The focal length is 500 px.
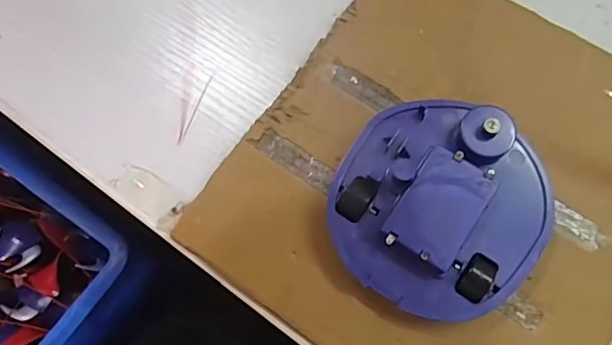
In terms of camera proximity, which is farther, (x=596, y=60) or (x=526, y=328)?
(x=596, y=60)

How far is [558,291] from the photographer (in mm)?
251

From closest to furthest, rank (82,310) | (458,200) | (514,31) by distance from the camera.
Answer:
(458,200) → (514,31) → (82,310)

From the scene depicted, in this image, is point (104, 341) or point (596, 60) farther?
point (104, 341)

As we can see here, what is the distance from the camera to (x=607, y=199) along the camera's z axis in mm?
261

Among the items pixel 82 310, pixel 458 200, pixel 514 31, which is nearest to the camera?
pixel 458 200

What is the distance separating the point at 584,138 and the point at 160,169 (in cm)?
23.9

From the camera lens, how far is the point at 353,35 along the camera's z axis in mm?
294

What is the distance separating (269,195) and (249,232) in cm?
2.2

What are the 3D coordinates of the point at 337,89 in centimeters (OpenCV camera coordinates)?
(1.8, -4.8, 28.9)

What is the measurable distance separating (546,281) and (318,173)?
132mm

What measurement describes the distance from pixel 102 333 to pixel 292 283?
26.4 centimetres

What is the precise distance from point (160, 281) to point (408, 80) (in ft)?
1.031

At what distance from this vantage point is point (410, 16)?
0.935 feet

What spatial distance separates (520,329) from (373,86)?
15.1 centimetres

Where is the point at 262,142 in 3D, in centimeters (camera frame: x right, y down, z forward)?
(-2.4, -1.7, 28.3)

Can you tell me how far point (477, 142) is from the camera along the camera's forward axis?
0.247 metres

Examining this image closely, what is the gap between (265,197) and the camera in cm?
26.7

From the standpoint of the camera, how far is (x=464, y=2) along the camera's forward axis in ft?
0.921

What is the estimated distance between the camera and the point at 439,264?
234 mm

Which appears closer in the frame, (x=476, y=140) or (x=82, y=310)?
(x=476, y=140)

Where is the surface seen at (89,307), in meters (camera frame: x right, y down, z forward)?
(-0.174, 0.109, 0.412)

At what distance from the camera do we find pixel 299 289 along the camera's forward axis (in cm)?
26.2
